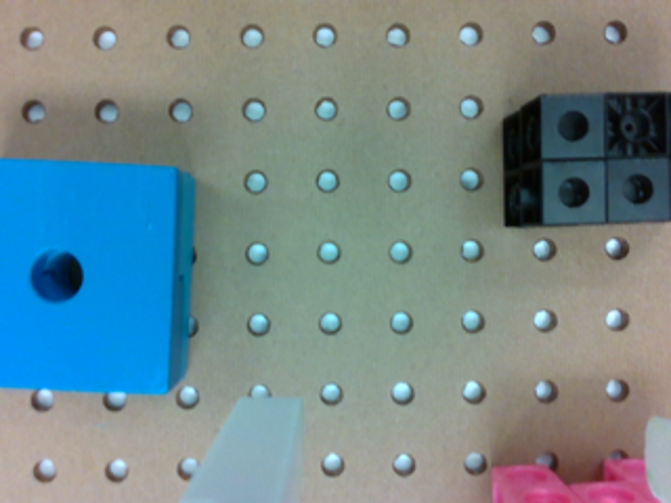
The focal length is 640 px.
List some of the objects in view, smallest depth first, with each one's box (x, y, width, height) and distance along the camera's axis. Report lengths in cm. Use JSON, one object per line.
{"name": "black cube block", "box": [606, 92, 63, 65], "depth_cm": 18.5}
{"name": "black cube block", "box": [520, 94, 86, 72], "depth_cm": 18.5}
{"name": "black cube block", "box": [541, 159, 65, 65], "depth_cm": 18.5}
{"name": "black cube block", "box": [606, 157, 65, 65], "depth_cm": 18.6}
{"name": "blue block", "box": [0, 159, 195, 235], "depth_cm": 18.9}
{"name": "black cube block", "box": [503, 113, 19, 59], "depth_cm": 20.9}
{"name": "pink plastic block", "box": [604, 459, 54, 42], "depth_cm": 21.0}

